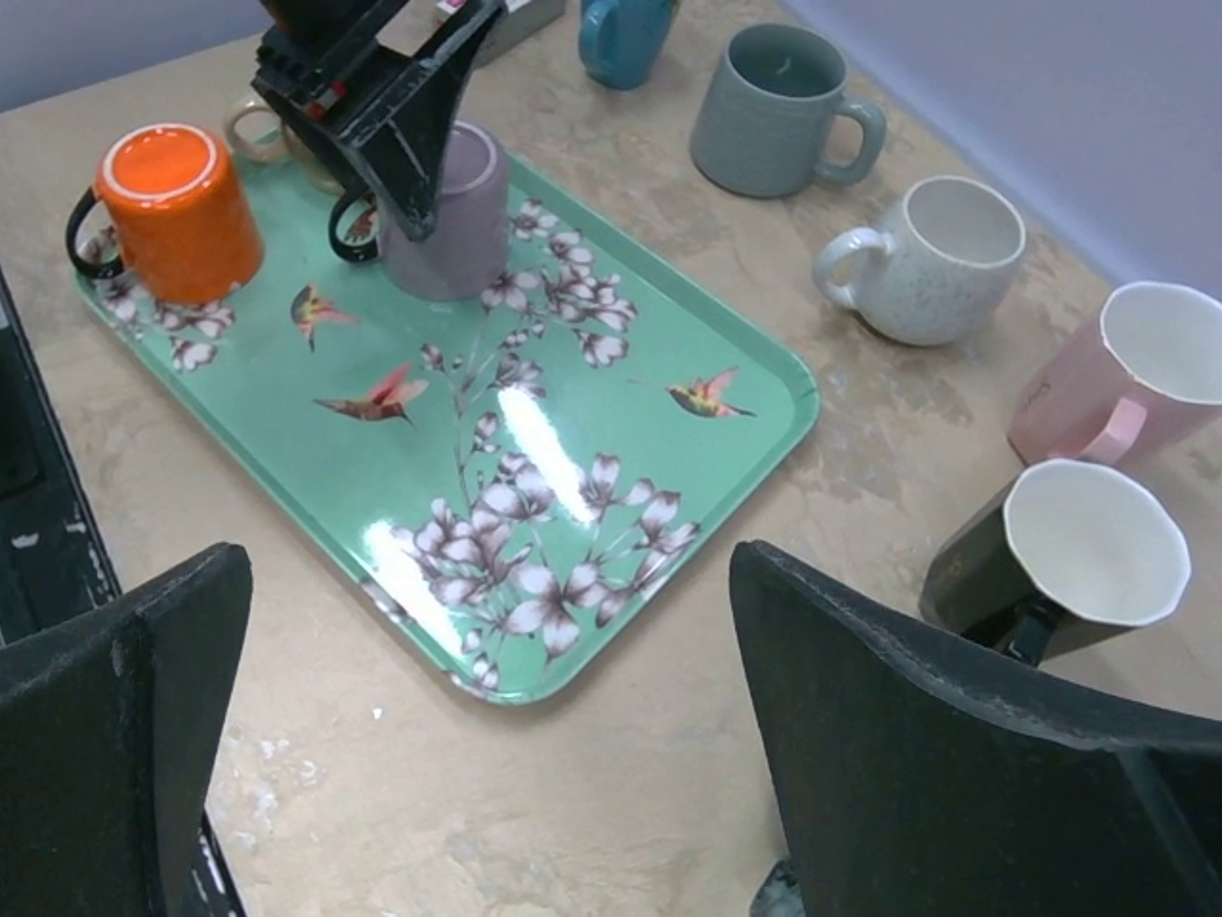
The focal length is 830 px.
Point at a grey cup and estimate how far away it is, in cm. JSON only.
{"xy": [772, 104], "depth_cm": 56.7}
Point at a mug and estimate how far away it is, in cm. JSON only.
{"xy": [936, 256], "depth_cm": 49.8}
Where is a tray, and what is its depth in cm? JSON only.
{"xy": [514, 491], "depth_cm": 50.2}
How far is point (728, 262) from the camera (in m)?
0.60
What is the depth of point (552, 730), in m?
0.44
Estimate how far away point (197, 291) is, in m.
0.56
